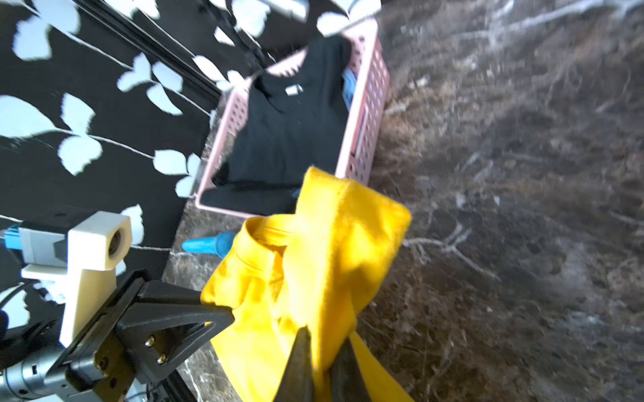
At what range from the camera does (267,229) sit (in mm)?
184

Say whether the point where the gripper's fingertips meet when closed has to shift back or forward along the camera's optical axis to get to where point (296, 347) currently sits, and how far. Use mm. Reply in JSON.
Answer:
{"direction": "back", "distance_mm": 21}

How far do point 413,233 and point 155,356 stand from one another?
0.873 feet

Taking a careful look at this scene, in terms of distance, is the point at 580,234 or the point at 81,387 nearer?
the point at 81,387

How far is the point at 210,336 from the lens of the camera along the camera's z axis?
0.20m

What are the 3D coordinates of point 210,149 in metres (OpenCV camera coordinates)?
(-0.327, -0.158, 0.681)

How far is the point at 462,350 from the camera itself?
204 millimetres

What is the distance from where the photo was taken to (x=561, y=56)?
21.9 centimetres

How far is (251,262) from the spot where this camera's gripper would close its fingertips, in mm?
104

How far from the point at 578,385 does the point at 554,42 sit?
0.936 feet

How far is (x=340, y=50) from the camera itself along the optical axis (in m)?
0.30

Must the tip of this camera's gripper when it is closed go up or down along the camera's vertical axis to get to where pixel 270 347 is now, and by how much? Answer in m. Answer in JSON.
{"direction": "down", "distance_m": 0.056}

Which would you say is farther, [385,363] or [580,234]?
[385,363]

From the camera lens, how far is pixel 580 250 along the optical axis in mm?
178

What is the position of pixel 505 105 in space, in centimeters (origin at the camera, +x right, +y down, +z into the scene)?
(19.8, -9.8, 23.7)

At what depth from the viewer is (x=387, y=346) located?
243 mm

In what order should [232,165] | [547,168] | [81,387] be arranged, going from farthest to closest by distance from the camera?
[232,165]
[547,168]
[81,387]

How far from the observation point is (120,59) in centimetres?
57.2

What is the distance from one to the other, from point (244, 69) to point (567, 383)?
0.79m

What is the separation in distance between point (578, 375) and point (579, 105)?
0.681 feet

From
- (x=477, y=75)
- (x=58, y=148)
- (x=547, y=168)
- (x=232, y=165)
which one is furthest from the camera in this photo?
(x=58, y=148)

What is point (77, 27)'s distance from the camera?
1.695 ft

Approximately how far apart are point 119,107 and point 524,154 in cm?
81.6

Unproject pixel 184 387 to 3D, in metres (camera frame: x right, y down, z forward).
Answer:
(-0.262, 0.332, 0.441)

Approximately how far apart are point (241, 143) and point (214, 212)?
0.21 m

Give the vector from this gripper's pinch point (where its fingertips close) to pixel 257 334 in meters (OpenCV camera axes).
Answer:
(-0.052, 0.049, 0.092)

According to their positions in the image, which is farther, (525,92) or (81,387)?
(525,92)
